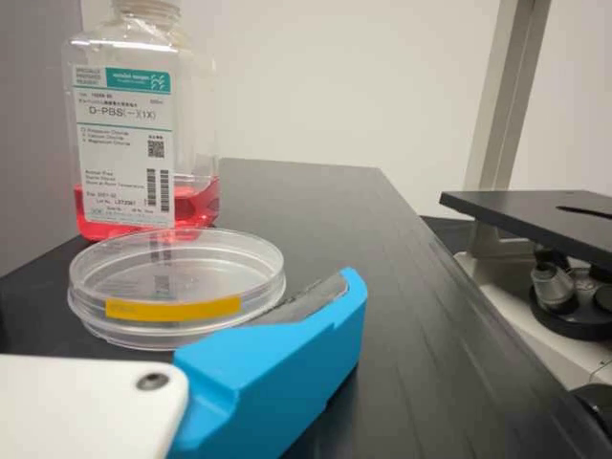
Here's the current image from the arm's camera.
The camera is separated from pixel (356, 426) by 5 in.
Pixel (329, 31) is at a depth of 36 in.
From the viewpoint of this photo, pixel (583, 365) is 11 in away.
Ranking pixel (475, 369) and pixel (604, 163) by depth, the farther comes out as pixel (604, 163).
The camera is separated from pixel (438, 22) by 35 in.
The real-world distance between pixel (583, 365) and pixel (604, 163) is approximately 31 in.
Taking depth into account, pixel (438, 22) and pixel (475, 369) are 35 in apart.
The camera is separated from pixel (568, 158) by 35 in.
